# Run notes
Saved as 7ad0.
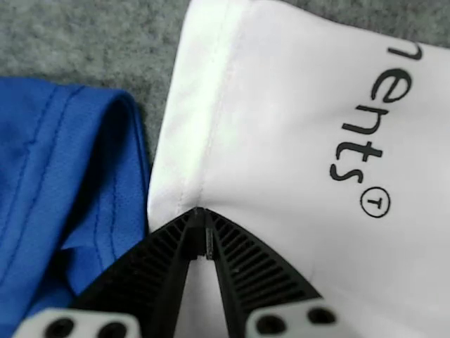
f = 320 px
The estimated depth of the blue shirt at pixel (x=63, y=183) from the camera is 103 millimetres.
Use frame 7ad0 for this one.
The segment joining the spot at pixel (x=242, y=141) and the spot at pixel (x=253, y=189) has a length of 19 millimetres.
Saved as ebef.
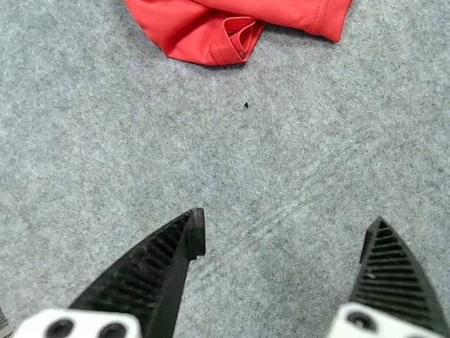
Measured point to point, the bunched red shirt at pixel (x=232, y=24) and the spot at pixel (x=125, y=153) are 143 millimetres apart.
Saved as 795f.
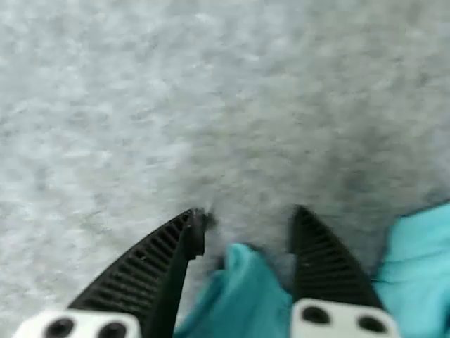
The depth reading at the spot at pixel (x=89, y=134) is 104 millimetres.
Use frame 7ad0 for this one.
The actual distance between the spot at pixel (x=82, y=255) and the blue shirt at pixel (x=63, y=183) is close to 29 millimetres.
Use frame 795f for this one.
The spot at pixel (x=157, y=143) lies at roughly 106 millimetres from the camera.
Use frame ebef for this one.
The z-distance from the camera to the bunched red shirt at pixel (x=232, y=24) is 273 millimetres.
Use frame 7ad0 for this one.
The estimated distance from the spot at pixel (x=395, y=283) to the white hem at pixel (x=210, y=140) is 92 millimetres.
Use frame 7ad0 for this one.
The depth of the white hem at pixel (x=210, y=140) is 120 millimetres.
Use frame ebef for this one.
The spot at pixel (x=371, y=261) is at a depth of 99 millimetres.
